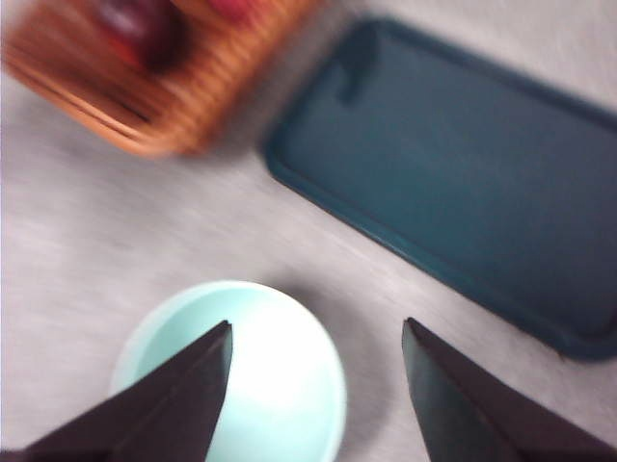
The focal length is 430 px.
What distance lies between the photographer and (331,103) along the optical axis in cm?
33.5

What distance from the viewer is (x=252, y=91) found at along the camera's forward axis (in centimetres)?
35.4

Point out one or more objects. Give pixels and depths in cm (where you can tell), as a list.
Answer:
- bowl [237,372]
- plum [143,27]: 31.8 cm
- basket [145,87]: 36.2 cm

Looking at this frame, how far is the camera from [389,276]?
0.287 meters

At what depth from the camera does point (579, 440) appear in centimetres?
6.8

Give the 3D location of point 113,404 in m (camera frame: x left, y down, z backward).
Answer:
(0.037, 0.032, -0.080)

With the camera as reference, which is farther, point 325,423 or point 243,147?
point 243,147

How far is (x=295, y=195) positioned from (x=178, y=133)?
9.1 cm

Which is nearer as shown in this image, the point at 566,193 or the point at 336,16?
the point at 566,193

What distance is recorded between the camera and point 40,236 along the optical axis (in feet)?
1.115

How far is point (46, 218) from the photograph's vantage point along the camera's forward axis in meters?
0.345

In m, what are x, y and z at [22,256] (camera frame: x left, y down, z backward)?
(0.226, 0.021, -0.336)

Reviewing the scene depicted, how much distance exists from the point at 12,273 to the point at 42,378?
0.289 ft

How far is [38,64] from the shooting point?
343mm

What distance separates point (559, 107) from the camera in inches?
11.95

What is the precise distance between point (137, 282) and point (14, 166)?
0.539 ft

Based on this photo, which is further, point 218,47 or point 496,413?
point 218,47

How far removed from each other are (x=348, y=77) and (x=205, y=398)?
0.292 metres
